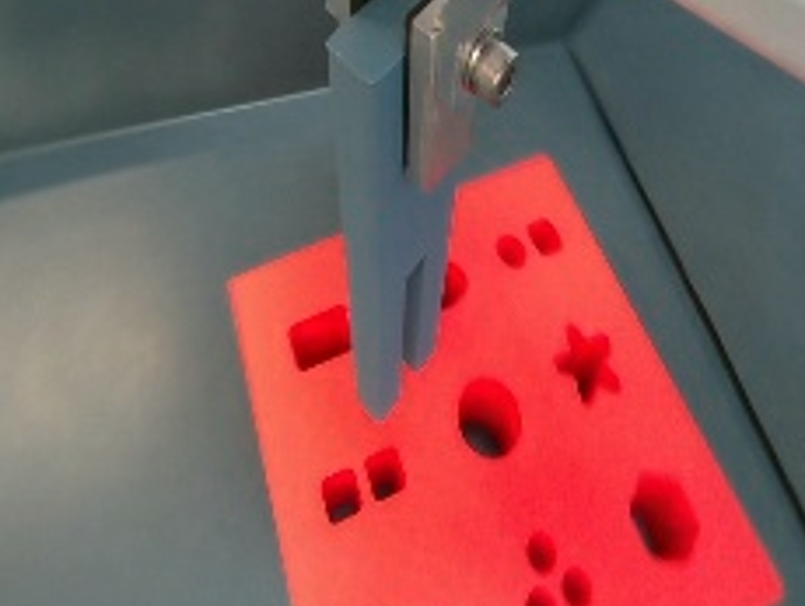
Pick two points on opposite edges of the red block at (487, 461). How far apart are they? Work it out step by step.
Actual size ≈ 22.8 cm
Edges: (281, 543), (675, 387)
Apparent size = √((675 - 281)² + (543 - 387)²) = 424 px
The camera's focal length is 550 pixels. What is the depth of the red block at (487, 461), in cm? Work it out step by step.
Depth = focal length × actual size / apparent size = 550 × 22.8 / 424 = 29.6 cm
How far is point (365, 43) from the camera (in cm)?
11.9
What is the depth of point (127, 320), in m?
0.38
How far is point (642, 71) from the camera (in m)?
0.45
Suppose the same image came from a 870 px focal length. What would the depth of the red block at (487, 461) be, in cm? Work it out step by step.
Depth = focal length × actual size / apparent size = 870 × 22.8 / 424 = 46.8 cm
